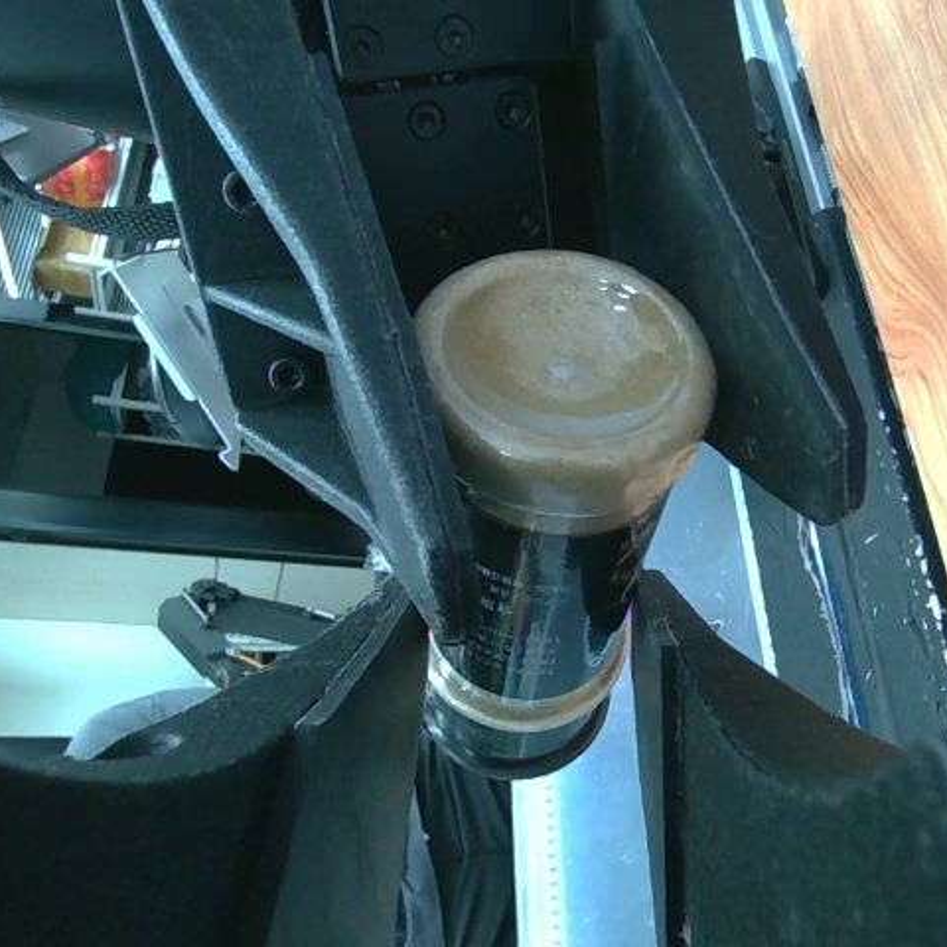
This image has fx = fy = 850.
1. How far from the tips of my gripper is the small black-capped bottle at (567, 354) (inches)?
2.4 in.
